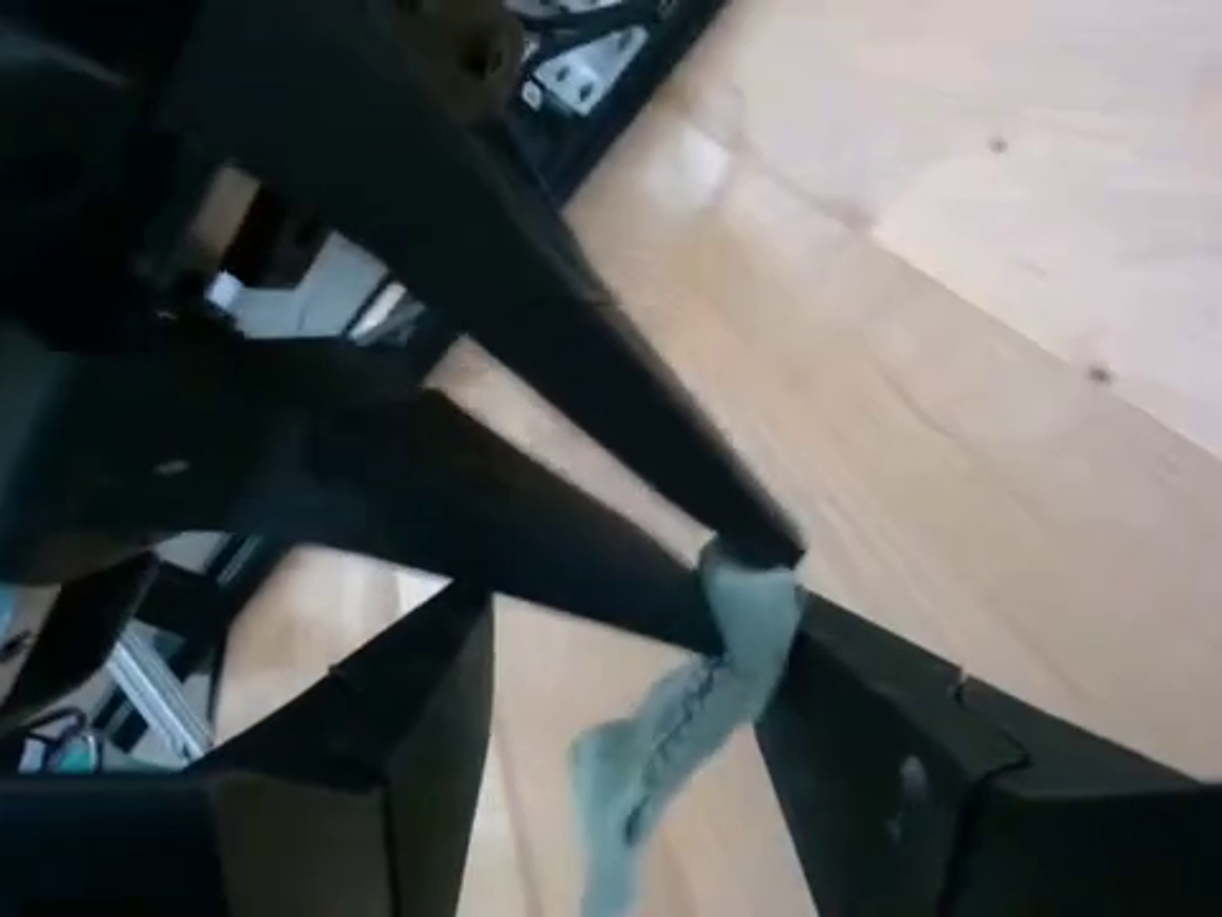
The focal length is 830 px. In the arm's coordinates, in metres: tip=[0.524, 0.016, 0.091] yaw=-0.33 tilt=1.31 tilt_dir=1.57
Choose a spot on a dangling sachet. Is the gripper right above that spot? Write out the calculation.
Dangling sachet: at (696, 689)
Going straight down, the gripper lands at: (612, 603)
Gap right in the image ≈ 0.012 m
Gap up in the image ≈ -0.018 m
Image right, in the arm's axes = (cos(yaw), sin(yaw)) = (cos(-0.33), sin(-0.33)) = (0.946, -0.324)
Image up, in the arm's axes = (-sin(yaw), cos(yaw)) = (0.324, 0.946)
Move = gap right × image right + gap up × image up = 0.012 × (0.946, -0.324) + (-0.018) × (0.324, 0.946) = (0.006, -0.021) m
New position = tip + move = (0.524, 0.016) + (0.006, -0.021) = (0.530, -0.005) m
Length of the move = √(0.006² + (-0.021)²) = 0.022 m
Lined up (within 0.02 m)? 0.022 ≥ 0.02, so no
